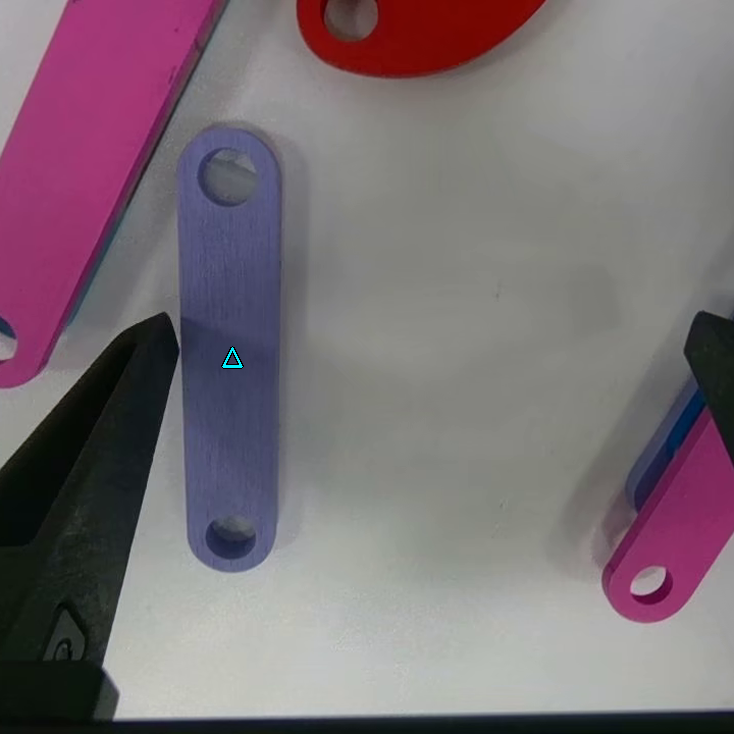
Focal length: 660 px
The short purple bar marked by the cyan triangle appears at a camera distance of 12.6 cm.
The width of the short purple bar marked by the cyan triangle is 1.9 cm.
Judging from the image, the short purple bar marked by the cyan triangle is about 8.8 cm long.
